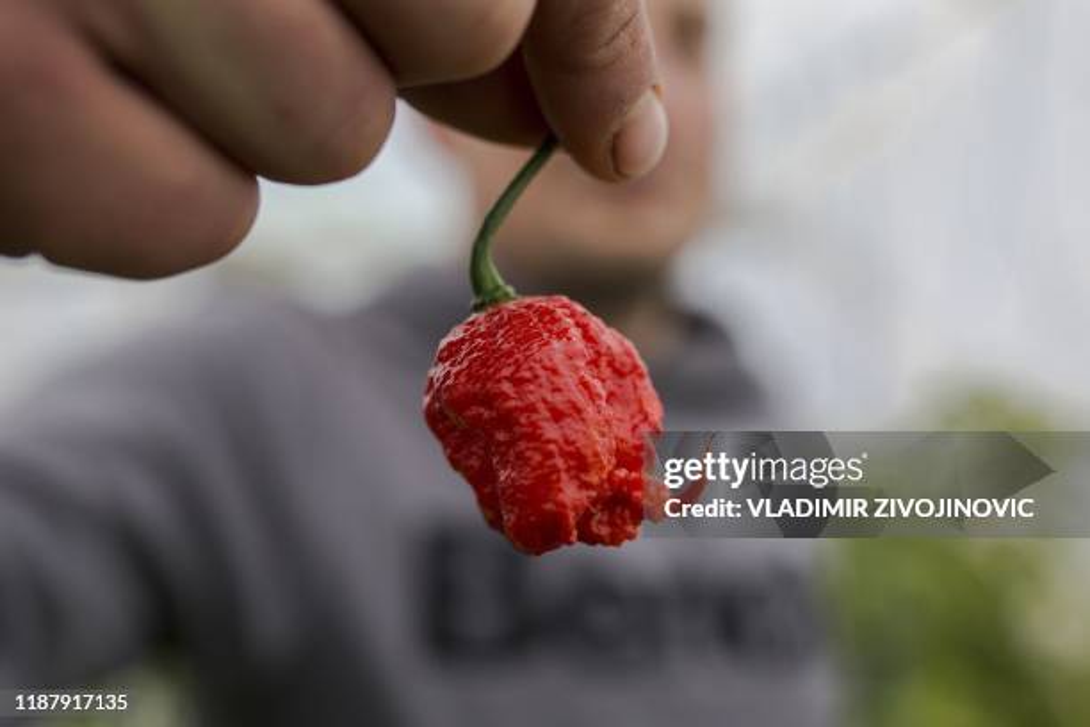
The width of the red pepper at (542, 408) is 32 mm.
The range from the camera to the red pepper at (542, 408) is 292 mm.
distance from the pepper stem at (492, 223) to the red pepper at (542, 408) is roughly 29 mm
In the real world, the longest dimension of the pepper stem at (492, 223) is about 28 mm.
